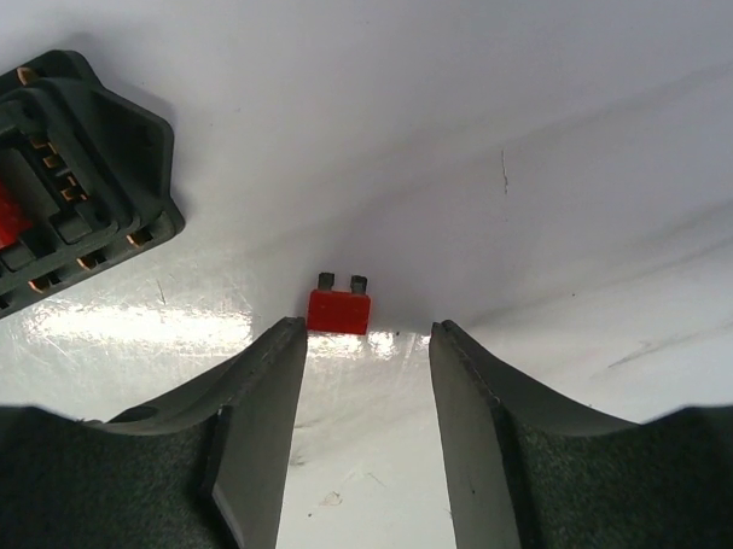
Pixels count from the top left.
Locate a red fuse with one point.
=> (x=338, y=309)
